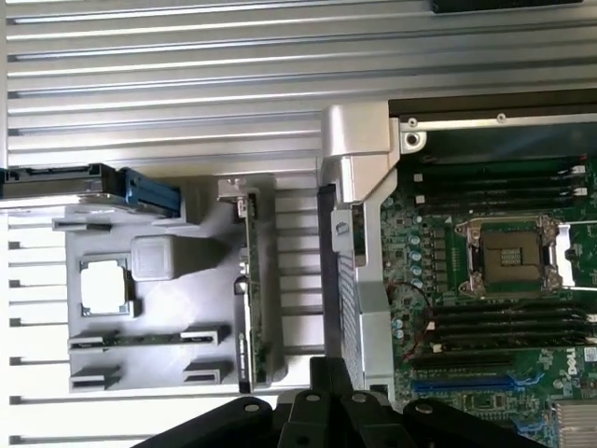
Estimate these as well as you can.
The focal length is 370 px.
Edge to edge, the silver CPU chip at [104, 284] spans 47 mm.
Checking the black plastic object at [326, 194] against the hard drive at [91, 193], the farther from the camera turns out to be the black plastic object.
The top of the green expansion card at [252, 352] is 87 mm above the table.
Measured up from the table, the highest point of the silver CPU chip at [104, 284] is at 26 mm.
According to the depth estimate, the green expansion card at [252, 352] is 291 mm from the camera.
